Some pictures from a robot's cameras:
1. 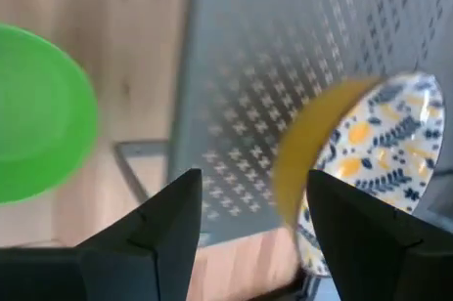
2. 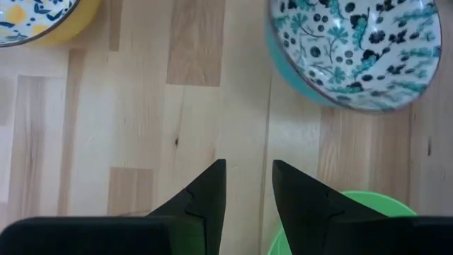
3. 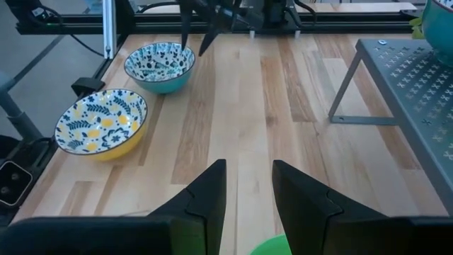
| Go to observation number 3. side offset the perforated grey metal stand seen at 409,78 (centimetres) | 17.0 to the right |
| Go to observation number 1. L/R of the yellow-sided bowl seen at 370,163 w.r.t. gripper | right |
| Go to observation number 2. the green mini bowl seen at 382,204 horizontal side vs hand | right |
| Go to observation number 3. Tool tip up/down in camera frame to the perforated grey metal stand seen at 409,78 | up |
